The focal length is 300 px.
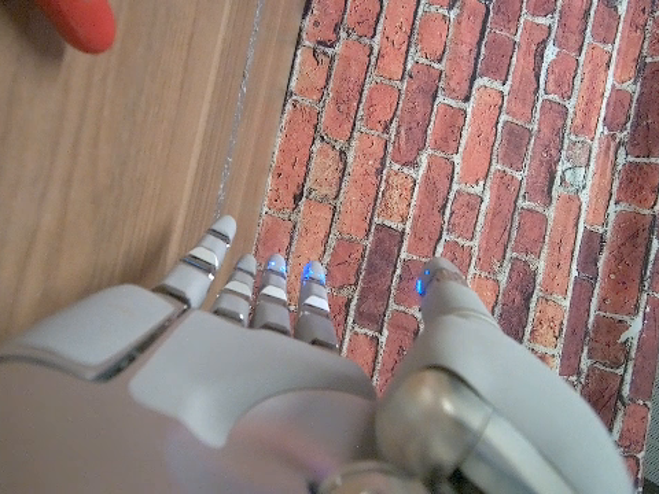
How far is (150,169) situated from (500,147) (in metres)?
0.633

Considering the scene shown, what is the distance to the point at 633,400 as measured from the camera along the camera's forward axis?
614 mm

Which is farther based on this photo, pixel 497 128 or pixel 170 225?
pixel 497 128

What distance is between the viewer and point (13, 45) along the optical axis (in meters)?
0.078

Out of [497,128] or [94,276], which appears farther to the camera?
[497,128]

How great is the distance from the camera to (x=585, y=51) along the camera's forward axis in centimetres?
65.8

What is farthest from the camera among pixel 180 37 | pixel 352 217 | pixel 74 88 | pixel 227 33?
pixel 352 217

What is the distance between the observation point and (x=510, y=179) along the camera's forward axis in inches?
24.26

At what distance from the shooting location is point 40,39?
0.086 meters

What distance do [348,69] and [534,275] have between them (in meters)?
0.502

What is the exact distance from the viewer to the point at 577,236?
637mm

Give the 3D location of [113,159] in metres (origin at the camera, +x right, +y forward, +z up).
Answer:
(-0.096, 0.128, 0.035)

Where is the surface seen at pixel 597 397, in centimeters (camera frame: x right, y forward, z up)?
(51.0, 62.4, -26.8)

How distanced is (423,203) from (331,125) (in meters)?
0.217

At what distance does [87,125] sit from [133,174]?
3.7cm

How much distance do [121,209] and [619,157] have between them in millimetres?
875

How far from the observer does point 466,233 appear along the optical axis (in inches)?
23.49

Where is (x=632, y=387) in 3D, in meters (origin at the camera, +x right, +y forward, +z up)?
(0.561, 0.615, -0.244)

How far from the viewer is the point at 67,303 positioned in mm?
115

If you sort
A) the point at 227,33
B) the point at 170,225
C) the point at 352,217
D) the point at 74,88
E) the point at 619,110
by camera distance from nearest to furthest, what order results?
1. the point at 74,88
2. the point at 170,225
3. the point at 227,33
4. the point at 352,217
5. the point at 619,110

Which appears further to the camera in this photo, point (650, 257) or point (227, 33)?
point (650, 257)

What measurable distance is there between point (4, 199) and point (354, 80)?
0.585 metres

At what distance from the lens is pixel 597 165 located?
0.664 m
